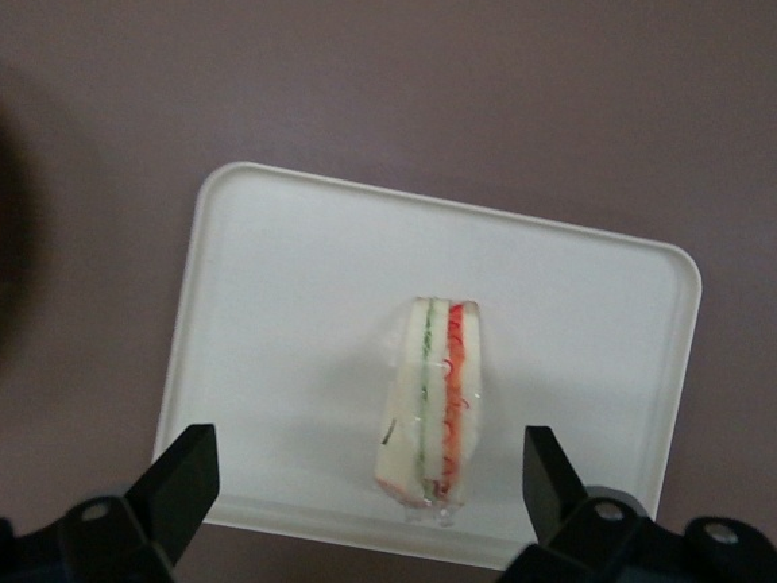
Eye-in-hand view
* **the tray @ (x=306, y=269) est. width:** 267 mm
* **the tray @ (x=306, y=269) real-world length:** 382 mm
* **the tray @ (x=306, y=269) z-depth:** 386 mm
